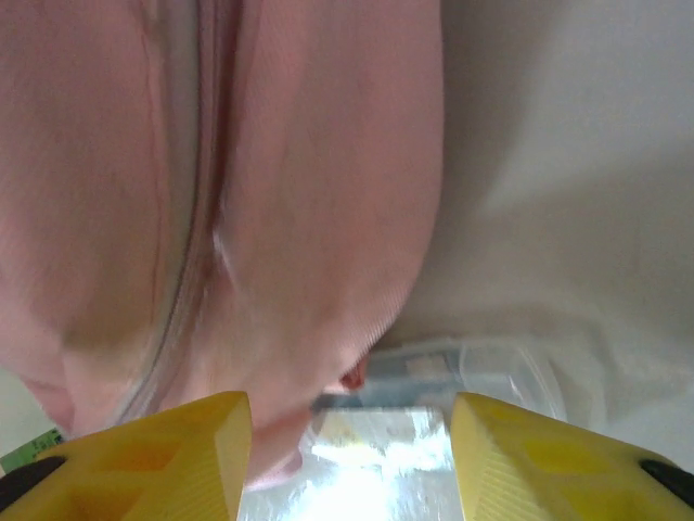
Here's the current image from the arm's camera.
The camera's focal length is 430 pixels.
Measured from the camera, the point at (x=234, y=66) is 4 in away.
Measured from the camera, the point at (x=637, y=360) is 4 in away.
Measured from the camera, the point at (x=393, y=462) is 7 in away.
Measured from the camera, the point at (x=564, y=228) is 4 in away.
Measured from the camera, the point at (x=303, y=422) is 6 in away.
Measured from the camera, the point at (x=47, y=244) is 4 in away.
